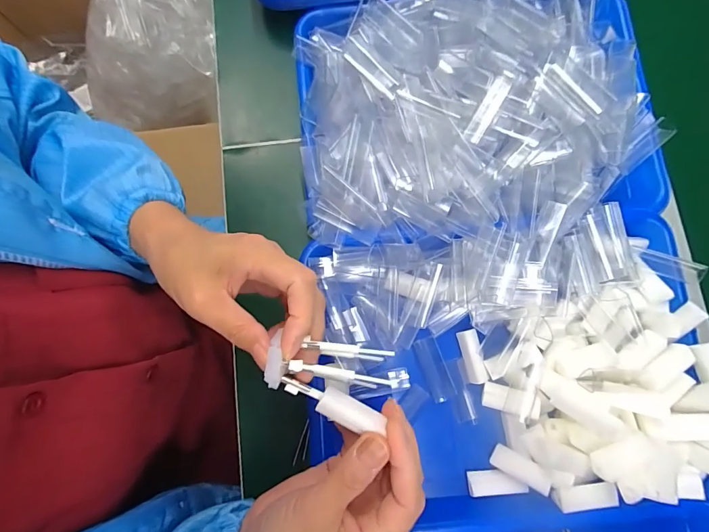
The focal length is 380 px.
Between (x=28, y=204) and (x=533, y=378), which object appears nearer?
(x=28, y=204)

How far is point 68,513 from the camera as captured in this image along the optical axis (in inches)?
8.26

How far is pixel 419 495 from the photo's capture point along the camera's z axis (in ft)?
0.715

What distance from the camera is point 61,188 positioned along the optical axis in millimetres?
273

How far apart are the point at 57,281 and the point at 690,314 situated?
454mm

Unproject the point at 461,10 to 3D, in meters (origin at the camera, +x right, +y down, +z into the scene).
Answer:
(0.092, -0.221, 0.331)

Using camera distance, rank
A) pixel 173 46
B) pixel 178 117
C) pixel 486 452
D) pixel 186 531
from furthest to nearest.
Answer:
pixel 178 117 → pixel 173 46 → pixel 486 452 → pixel 186 531

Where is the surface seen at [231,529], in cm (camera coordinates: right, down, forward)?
(-8.4, 17.9, 26.0)

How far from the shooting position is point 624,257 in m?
0.330

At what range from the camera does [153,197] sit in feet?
0.925

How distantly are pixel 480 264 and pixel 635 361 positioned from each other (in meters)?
0.152

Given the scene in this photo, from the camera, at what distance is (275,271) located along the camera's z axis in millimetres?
226

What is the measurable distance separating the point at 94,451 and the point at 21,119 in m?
0.236

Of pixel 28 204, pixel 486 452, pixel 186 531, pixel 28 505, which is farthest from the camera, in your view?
pixel 486 452

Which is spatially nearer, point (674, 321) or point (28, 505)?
point (28, 505)

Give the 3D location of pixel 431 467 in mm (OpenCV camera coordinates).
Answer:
(68, 177, 337)

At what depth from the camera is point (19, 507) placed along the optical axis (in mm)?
188

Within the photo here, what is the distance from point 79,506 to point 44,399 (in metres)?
0.065

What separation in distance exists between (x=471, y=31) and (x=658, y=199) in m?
0.225

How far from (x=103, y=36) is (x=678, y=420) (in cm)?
83.8

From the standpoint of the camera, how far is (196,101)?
26.58 inches

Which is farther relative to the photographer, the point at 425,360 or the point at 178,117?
the point at 178,117

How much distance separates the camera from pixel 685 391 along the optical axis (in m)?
0.312
